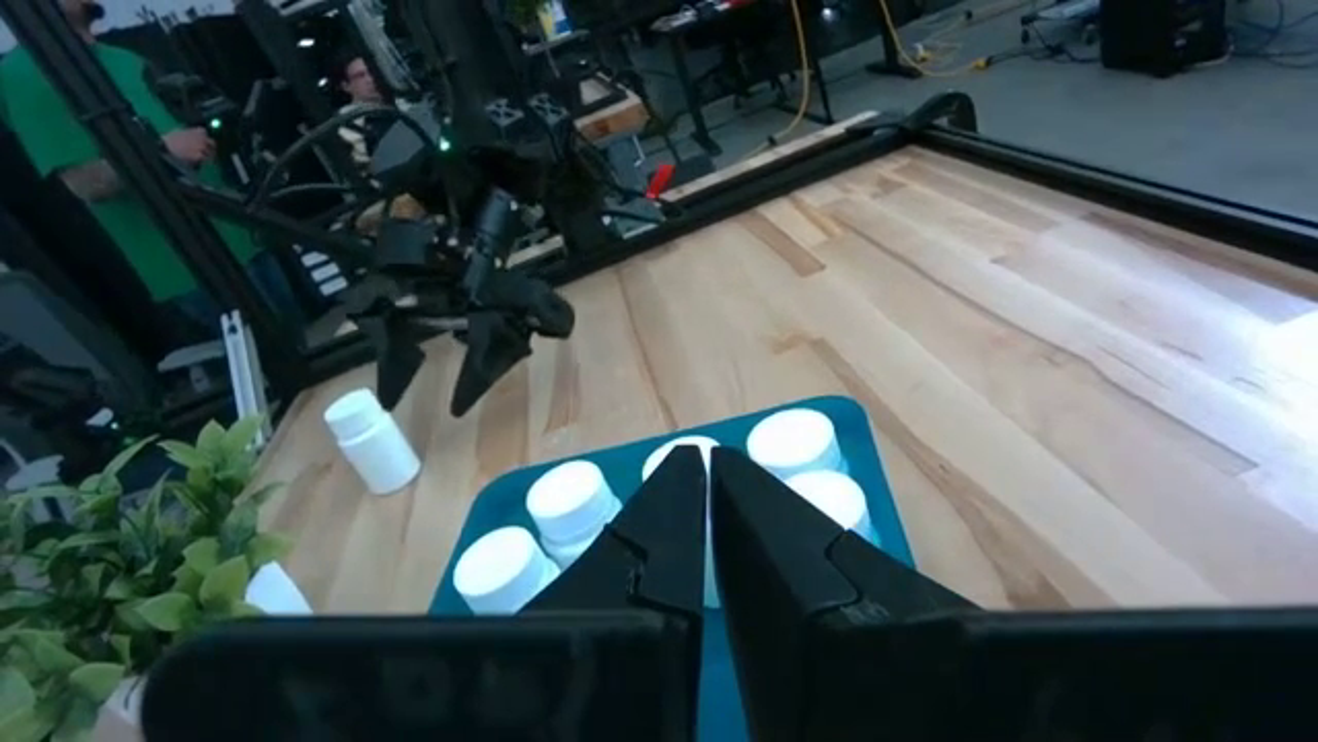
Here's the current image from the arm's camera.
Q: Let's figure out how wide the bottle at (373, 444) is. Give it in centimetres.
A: Around 4.0 centimetres across.
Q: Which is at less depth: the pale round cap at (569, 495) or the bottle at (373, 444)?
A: The pale round cap, by the look of it.
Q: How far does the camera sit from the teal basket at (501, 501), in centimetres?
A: Estimated at 32.2 centimetres.
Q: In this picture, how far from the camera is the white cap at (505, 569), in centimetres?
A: 26.3 centimetres, roughly.
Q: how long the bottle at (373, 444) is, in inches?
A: My estimate is 3.0 inches.
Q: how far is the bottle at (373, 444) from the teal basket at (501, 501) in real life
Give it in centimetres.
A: It's about 19.1 centimetres.
